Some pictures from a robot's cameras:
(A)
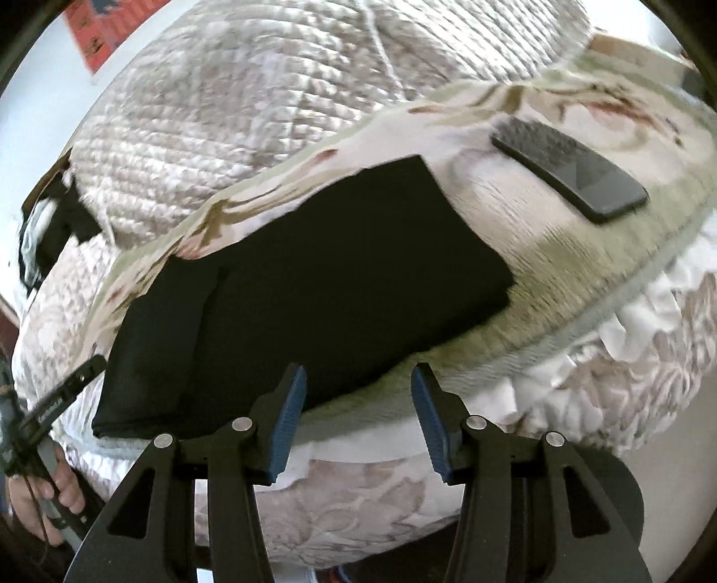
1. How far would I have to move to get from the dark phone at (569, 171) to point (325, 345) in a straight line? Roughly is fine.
22 centimetres
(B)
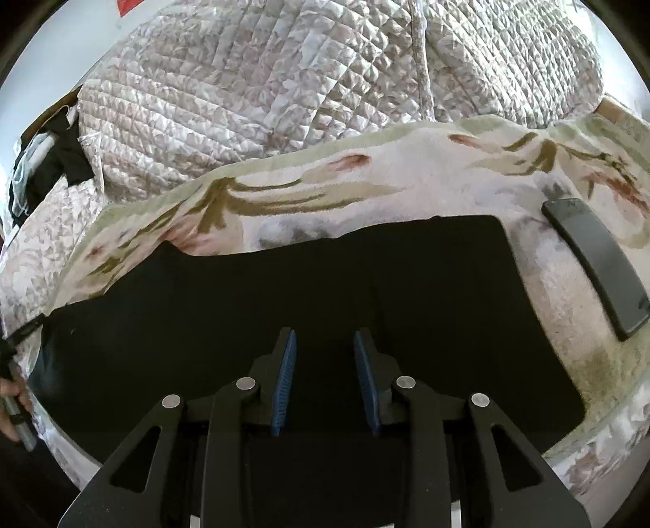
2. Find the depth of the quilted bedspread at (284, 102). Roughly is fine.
37 centimetres
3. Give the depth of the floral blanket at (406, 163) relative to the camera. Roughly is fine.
28 centimetres
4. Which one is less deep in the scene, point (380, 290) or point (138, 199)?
point (380, 290)
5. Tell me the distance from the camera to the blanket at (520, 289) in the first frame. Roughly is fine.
13 centimetres
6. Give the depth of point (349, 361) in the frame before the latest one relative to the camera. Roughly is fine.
14 centimetres
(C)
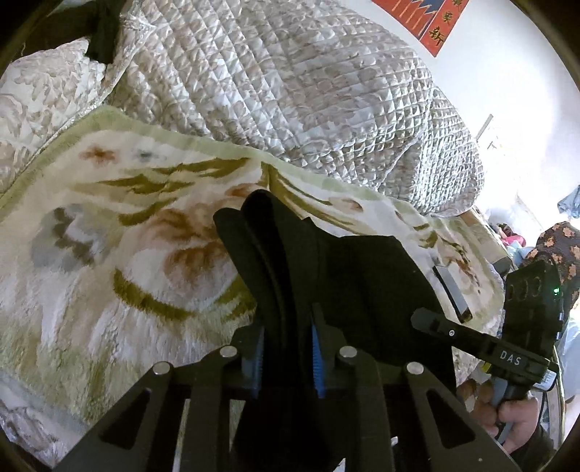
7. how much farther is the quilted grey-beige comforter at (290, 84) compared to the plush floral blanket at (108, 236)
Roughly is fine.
24 centimetres
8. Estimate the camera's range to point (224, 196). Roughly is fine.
30 centimetres
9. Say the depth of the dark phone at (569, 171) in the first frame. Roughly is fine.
15 centimetres
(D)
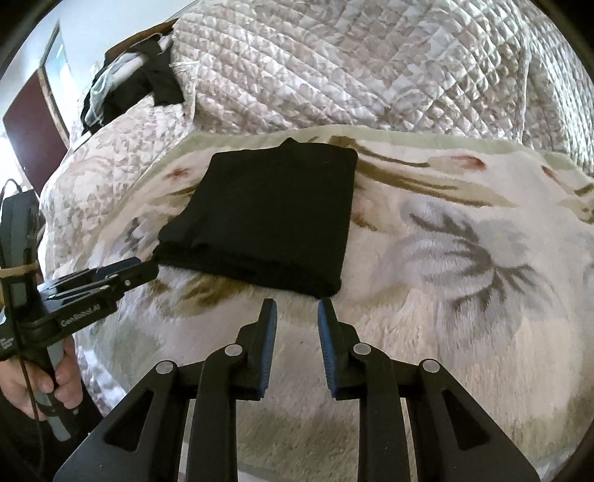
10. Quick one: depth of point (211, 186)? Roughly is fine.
26 centimetres
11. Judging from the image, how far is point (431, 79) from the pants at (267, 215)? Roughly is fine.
39 centimetres
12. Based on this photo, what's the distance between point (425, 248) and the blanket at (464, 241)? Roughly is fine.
4 centimetres
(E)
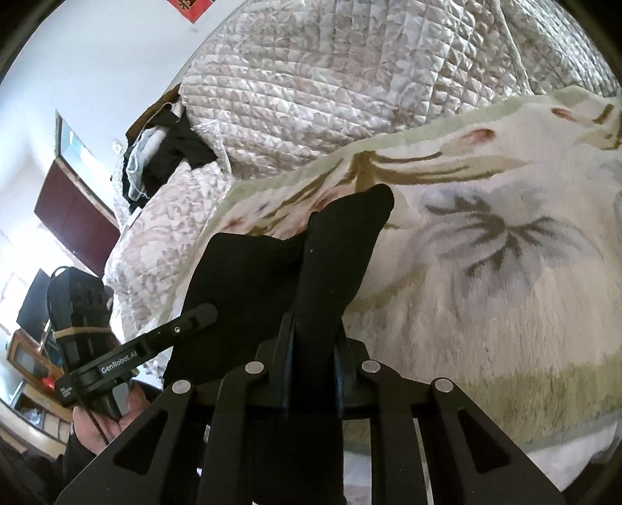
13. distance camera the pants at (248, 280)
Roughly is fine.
20 centimetres
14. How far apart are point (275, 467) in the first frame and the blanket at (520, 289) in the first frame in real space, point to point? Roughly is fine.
14 centimetres
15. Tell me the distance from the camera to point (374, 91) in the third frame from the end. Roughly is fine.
41 centimetres
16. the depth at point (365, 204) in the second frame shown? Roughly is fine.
25 centimetres
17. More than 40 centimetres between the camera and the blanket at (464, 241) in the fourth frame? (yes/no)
no
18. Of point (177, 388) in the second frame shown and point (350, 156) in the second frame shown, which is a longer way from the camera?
point (350, 156) in the second frame shown
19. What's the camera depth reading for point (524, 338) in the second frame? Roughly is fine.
11 centimetres
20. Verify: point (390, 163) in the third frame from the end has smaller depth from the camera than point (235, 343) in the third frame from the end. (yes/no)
no
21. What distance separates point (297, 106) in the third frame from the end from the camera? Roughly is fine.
45 centimetres
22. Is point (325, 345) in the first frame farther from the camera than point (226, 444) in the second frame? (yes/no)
yes
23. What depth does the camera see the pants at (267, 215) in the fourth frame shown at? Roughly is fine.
19 centimetres
